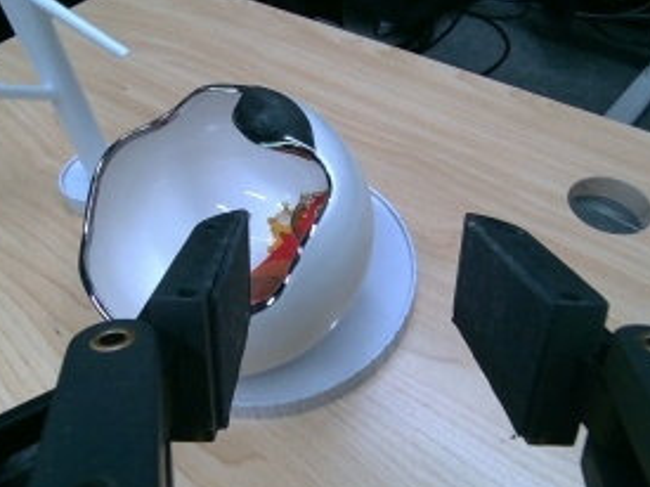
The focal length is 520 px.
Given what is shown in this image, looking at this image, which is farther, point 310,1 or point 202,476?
point 310,1

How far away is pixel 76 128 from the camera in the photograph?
0.309 meters

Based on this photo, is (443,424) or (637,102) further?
(637,102)

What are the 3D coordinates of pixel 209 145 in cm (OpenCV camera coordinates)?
(-6.0, -5.1, 26.4)

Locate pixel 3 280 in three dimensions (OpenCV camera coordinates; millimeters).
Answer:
(-198, 23, 311)

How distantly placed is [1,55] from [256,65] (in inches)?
10.17

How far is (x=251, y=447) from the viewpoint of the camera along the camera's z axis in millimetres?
240

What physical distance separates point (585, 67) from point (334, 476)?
157.6 centimetres

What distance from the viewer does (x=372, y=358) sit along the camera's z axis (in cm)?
25.0

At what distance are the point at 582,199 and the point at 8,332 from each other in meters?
0.364

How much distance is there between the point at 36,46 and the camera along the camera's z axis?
10.57 inches

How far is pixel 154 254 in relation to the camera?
0.261m

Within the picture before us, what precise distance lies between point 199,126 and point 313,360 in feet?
0.427

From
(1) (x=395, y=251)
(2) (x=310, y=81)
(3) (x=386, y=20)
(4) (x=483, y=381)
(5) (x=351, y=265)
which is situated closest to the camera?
(5) (x=351, y=265)

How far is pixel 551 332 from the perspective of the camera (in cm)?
7.4

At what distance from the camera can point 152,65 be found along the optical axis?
0.456 meters

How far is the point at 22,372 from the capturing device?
27.1cm

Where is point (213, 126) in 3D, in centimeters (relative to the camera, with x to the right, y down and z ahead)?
(-5.6, -6.0, 25.9)

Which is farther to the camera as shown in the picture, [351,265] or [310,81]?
[310,81]

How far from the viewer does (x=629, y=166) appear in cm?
34.2

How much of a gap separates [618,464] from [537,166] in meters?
0.309

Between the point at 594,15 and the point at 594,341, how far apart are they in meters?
1.879

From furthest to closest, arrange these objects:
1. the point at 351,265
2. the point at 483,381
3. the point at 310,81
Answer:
the point at 310,81 > the point at 483,381 > the point at 351,265
